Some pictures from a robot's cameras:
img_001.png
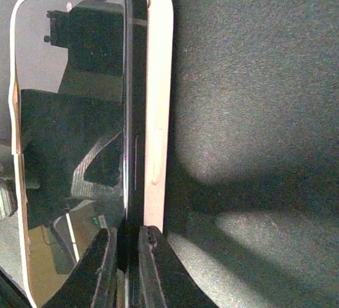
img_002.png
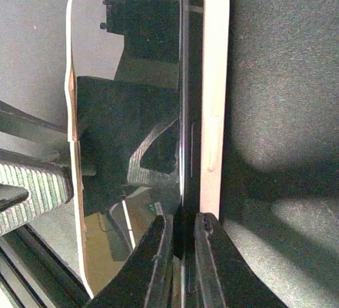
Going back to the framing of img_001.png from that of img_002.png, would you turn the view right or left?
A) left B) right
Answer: B
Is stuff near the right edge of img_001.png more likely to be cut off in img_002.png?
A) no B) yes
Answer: B
